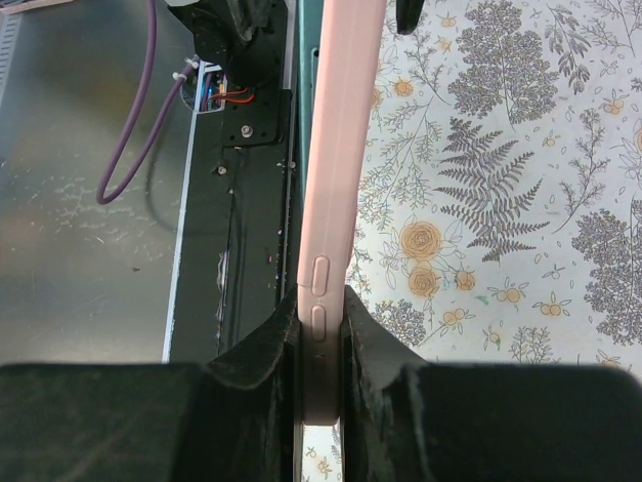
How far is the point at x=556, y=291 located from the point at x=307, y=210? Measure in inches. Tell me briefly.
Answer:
~13.6 inches
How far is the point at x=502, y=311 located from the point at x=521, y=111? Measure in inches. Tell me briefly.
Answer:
~8.0 inches
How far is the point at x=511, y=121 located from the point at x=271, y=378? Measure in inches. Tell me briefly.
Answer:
~16.5 inches
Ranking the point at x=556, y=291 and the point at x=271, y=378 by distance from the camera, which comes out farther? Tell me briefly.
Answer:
Looks like the point at x=556, y=291.
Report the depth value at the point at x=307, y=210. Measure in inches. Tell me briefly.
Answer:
Approximately 3.7 inches.
